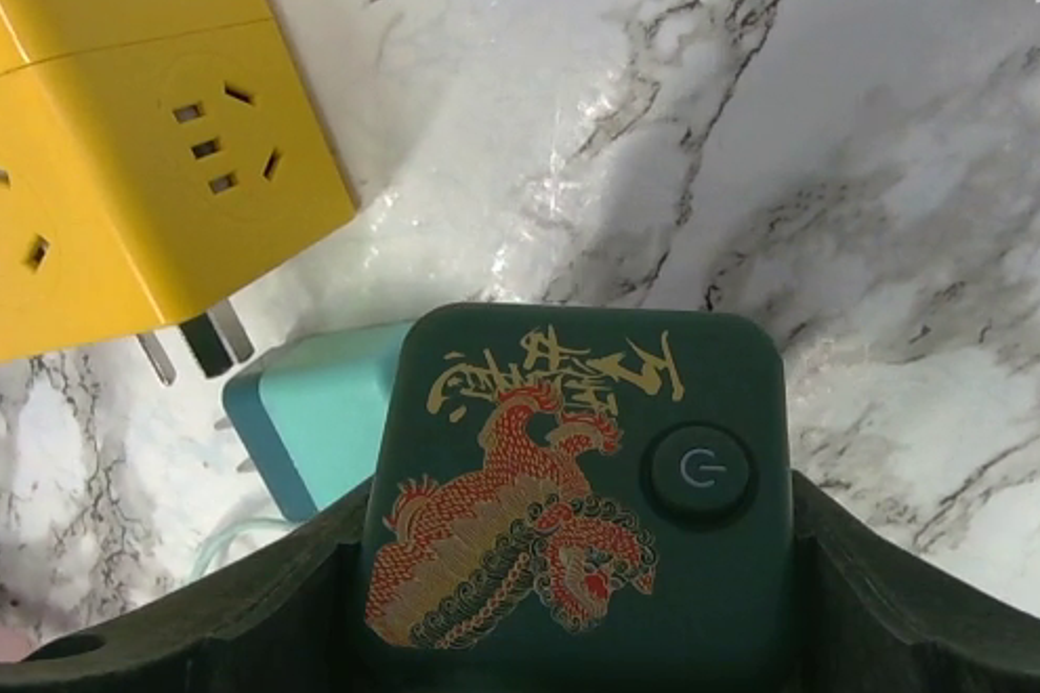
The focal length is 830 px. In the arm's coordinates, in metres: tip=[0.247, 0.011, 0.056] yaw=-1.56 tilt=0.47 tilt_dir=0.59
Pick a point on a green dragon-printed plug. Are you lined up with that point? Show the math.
Green dragon-printed plug: pixel (578, 574)
Spot straight below the gripper: (589, 489)
Offset right in the image ~ 0.014 m
Offset up in the image ~ 0.021 m (as if seen from straight overhead; perspective puts the point's pixel below the landing spot)
Image right, in the arm's axes = (cos(yaw), sin(yaw)) = (cos(-1.56), sin(-1.56)) = (0.011, -1.000)
Image up, in the arm's axes = (-sin(yaw), cos(yaw)) = (1.000, 0.011)
Move = offset right * image right + offset up * image up = 0.014 * (0.011, -1.000) + 0.021 * (1.000, 0.011) = (0.021, -0.014) m
Target = tip + move = (0.247, 0.011) + (0.021, -0.014) = (0.268, -0.003) m
Distance to move = sqrt(0.021**2 + (-0.014)**2) = 0.025 m
Lined up (within 0.02 m)? 0.025 >= 0.02, so no
